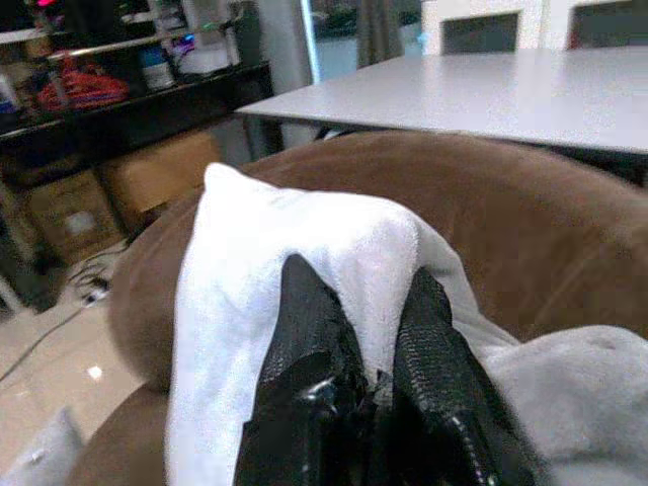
**Question:** Tell me how far into the scene the spot at pixel (566,151) sits, measured from the camera. Report lengths in centimeters.
**Answer:** 52.5 cm.

**Question:** Not the pixel distance, the real one: how far is the spot at pixel (551,206) from the spot at pixel (503,144) (centimeters)?
**Answer:** 14.2 cm.

**Question:** Is the spot at pixel (146,335) further back in the scene than the spot at pixel (518,321)? Answer yes or no.
**Answer:** Yes.

**Question:** The spot at pixel (551,206) or the spot at pixel (352,234): which one is farther away from the camera?
**Answer:** The spot at pixel (551,206).

**Question:** I'd like the distance from the camera to the spot at pixel (300,259). Report lengths in centimeters.
**Answer:** 8.4 cm.

**Question:** Tell me how far it is between the spot at pixel (566,151) and the spot at pixel (518,321). Report lengths in centimeters.
**Answer:** 24.0 cm.

**Question:** How far do you reckon the spot at pixel (300,259) is from the spot at pixel (146,335) (centimeters)?
**Answer:** 66.1 cm.

